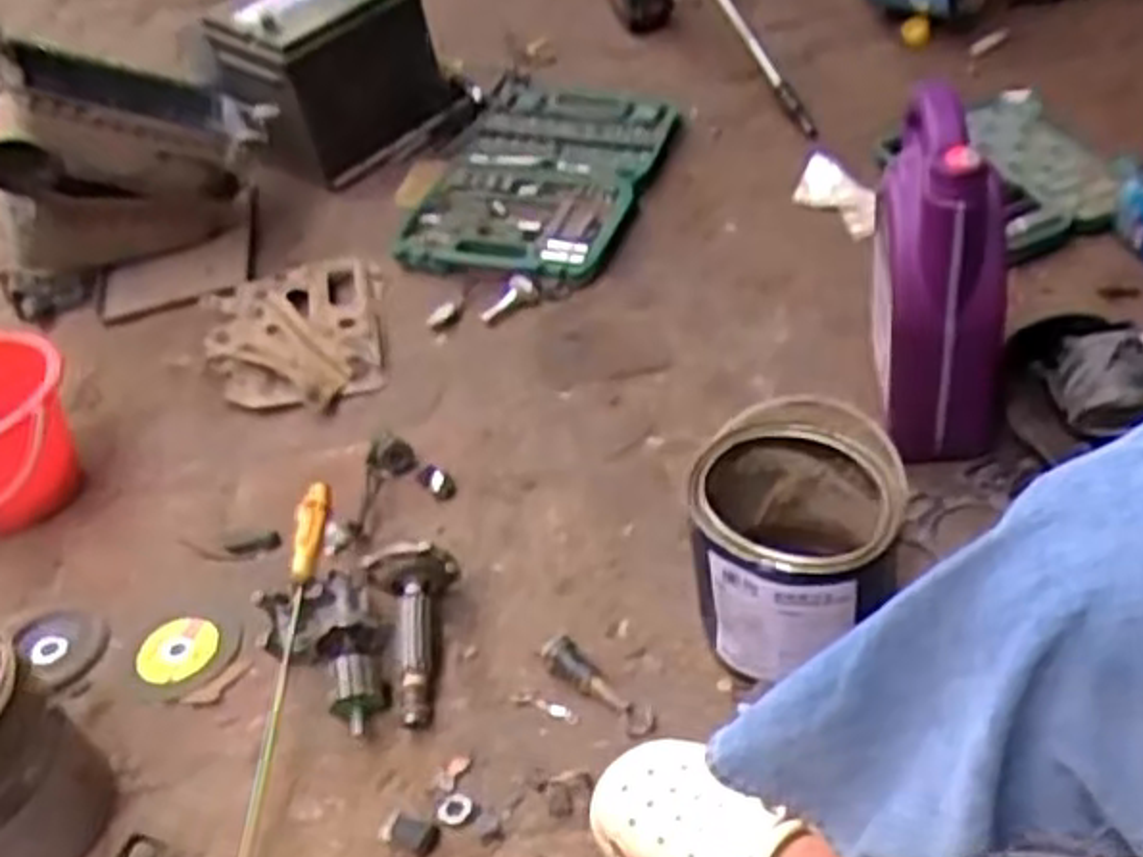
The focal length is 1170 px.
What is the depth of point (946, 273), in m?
0.936
